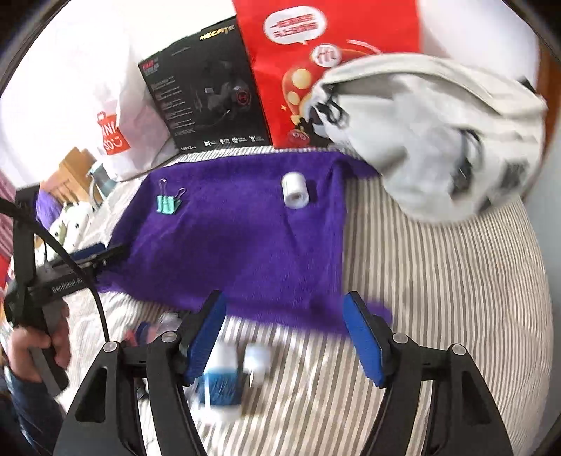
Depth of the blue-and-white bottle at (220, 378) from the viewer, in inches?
5.5 inches
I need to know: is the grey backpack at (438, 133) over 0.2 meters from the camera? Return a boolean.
false
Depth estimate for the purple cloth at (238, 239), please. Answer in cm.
24.6 centimeters
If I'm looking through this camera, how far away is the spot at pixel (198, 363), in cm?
7.0 centimeters
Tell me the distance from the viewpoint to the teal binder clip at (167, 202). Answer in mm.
292 millimeters
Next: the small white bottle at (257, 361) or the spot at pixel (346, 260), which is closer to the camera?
the small white bottle at (257, 361)
